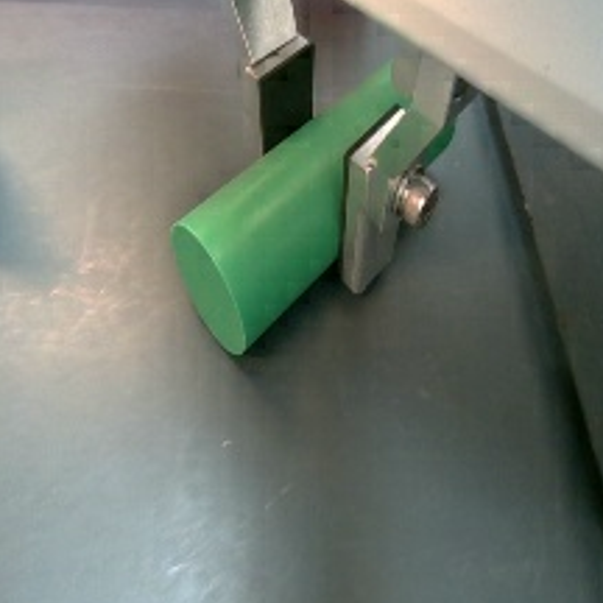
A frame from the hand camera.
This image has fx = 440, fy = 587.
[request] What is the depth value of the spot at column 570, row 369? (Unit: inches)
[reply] 5.1
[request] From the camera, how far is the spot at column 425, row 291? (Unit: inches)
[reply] 5.8
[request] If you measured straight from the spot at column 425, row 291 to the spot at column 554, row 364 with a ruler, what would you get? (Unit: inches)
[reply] 1.7
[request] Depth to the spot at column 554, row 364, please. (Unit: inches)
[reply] 5.4
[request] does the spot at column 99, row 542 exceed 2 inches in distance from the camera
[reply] yes
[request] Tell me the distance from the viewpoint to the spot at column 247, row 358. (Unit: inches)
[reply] 5.2
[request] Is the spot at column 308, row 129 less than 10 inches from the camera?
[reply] yes
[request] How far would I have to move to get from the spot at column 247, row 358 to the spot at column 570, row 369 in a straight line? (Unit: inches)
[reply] 3.8
